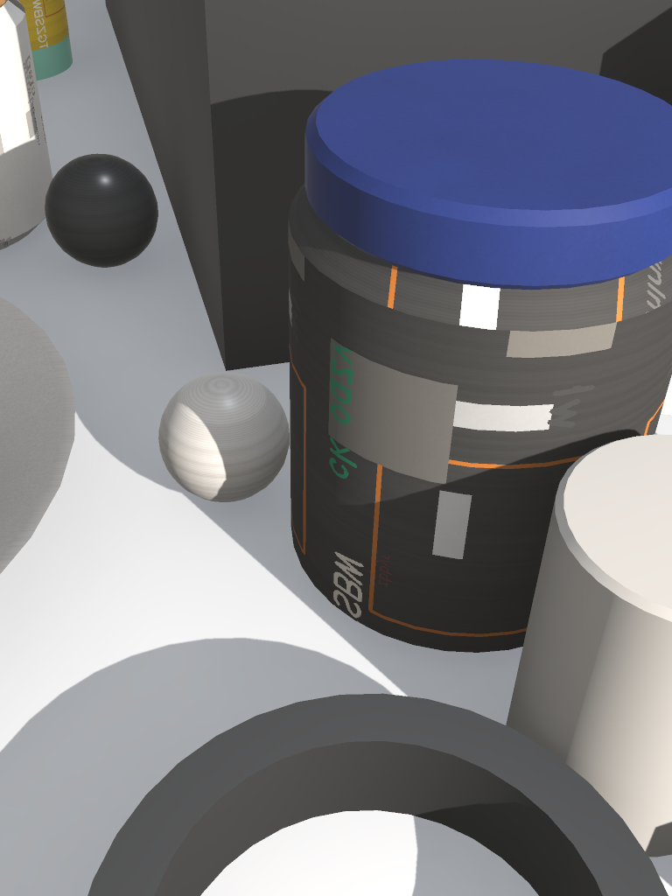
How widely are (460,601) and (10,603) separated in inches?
4.31

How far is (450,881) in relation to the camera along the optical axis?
0.19 metres

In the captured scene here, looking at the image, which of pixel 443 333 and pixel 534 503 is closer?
pixel 443 333

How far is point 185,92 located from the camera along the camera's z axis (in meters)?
0.31

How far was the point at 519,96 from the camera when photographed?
204 millimetres

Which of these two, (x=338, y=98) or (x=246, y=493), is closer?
(x=338, y=98)

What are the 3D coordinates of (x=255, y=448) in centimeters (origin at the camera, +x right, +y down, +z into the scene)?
(-2.0, 0.0, 25.4)

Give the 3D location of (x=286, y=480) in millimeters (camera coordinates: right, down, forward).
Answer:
(-14, 9, 281)

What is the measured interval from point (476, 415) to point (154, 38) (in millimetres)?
259

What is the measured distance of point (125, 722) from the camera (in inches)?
8.61

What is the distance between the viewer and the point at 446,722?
0.19 metres

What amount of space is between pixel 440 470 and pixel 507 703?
6.3cm

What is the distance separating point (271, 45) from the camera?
261mm

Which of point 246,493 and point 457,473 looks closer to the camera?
point 457,473

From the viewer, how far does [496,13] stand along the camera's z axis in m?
0.27

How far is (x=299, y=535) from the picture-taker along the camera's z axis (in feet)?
0.80

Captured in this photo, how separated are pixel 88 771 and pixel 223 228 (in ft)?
0.51
